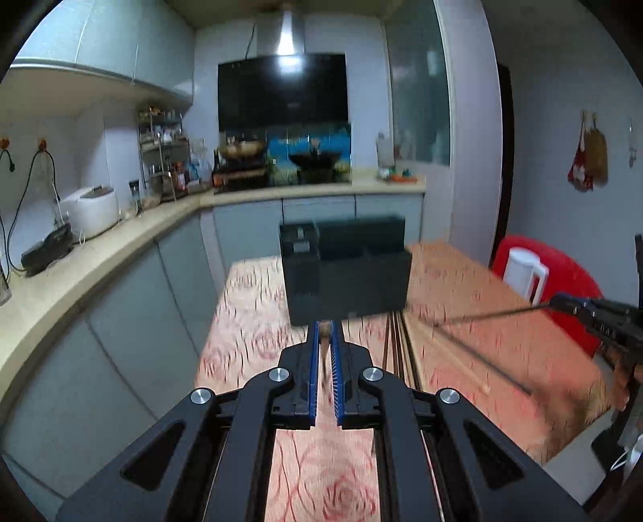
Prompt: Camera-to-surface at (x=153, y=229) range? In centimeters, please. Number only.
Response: 70.9

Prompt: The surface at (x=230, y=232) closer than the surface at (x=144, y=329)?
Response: No.

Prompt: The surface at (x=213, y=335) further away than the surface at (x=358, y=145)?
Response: No.

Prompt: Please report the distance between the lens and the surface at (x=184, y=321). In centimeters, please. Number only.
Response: 92.2

